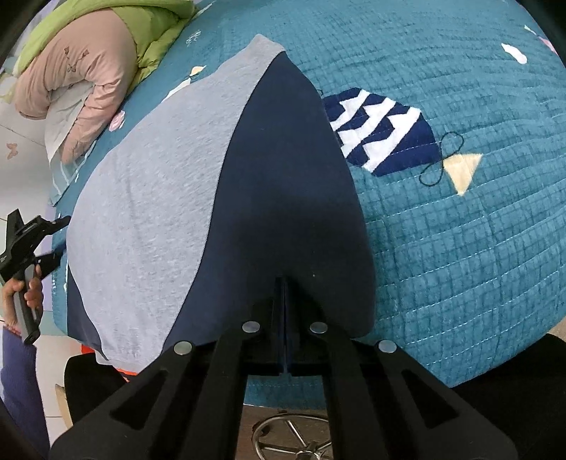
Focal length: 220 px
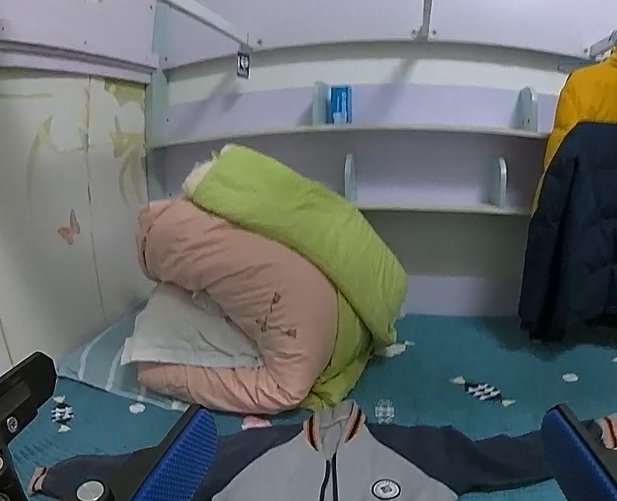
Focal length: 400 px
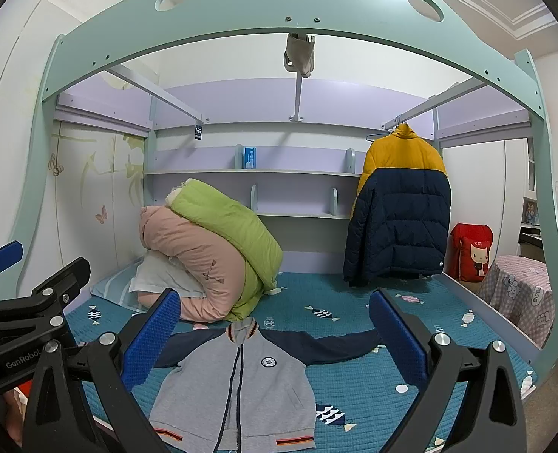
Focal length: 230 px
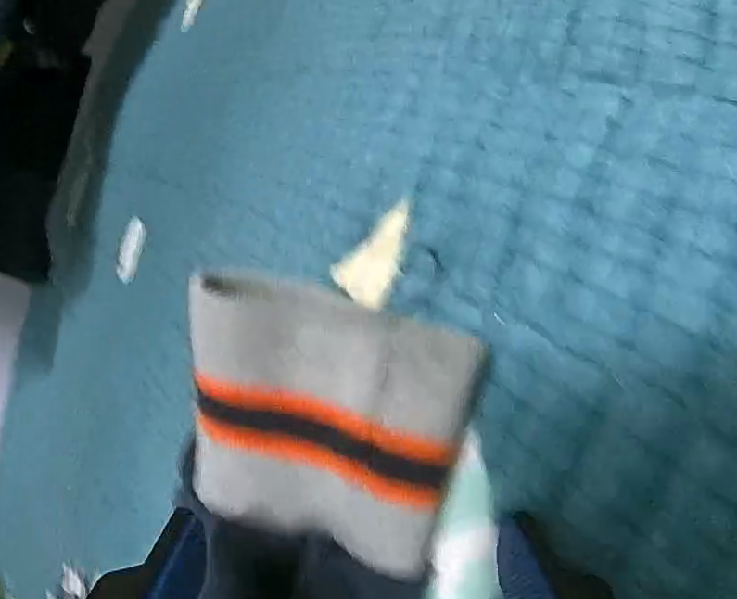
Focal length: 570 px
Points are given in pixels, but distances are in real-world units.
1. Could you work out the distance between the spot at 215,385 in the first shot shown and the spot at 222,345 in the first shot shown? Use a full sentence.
Going straight from the spot at 215,385 in the first shot shown to the spot at 222,345 in the first shot shown covers 0.019 m.
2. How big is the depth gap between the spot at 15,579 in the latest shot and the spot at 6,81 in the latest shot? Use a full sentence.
The extra depth of the spot at 15,579 in the latest shot over the spot at 6,81 in the latest shot is 0.135 m.
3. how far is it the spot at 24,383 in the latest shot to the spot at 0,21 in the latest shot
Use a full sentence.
Measured point to point, the spot at 24,383 in the latest shot and the spot at 0,21 in the latest shot are 0.462 m apart.
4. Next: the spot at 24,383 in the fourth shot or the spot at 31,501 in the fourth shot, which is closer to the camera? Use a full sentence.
Between the spot at 24,383 in the fourth shot and the spot at 31,501 in the fourth shot, the one that comes first in depth is the spot at 31,501 in the fourth shot.
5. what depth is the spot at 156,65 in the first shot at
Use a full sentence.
The estimated depth of the spot at 156,65 in the first shot from the camera is 0.374 m.
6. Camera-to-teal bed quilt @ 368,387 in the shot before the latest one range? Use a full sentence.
The estimated depth of the teal bed quilt @ 368,387 in the shot before the latest one from the camera is 0.559 m.
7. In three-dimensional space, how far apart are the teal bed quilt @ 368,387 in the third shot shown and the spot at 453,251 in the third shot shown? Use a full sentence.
The actual distance between the teal bed quilt @ 368,387 in the third shot shown and the spot at 453,251 in the third shot shown is close to 1.364 m.
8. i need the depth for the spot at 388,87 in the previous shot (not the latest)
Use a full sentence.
Looking through the camera, the spot at 388,87 in the previous shot (not the latest) is about 1.303 m away.
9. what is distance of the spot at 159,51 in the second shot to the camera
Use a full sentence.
The camera sees the spot at 159,51 in the second shot at a depth of 1.445 m.
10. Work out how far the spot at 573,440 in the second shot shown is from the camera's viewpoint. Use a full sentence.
The distance from the camera to the spot at 573,440 in the second shot shown is 0.073 m.
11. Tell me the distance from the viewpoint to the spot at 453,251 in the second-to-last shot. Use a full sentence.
From the lens, the spot at 453,251 in the second-to-last shot is about 1.381 m away.
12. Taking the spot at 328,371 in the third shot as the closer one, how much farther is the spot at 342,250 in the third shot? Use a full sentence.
The camera's distance to the spot at 342,250 in the third shot is greater than its distance to the spot at 328,371 in the third shot by 0.846 m.
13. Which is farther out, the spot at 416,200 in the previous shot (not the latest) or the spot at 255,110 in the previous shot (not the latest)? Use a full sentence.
Of the spot at 416,200 in the previous shot (not the latest) and the spot at 255,110 in the previous shot (not the latest), the one farther from the camera is the spot at 255,110 in the previous shot (not the latest).
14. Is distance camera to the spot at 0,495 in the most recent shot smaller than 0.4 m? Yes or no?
no
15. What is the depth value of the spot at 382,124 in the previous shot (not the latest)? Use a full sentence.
The distance from the camera to the spot at 382,124 in the previous shot (not the latest) is 1.350 m.
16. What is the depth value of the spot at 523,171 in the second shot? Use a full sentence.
The spot at 523,171 in the second shot lies at roughly 1.177 m from the camera.
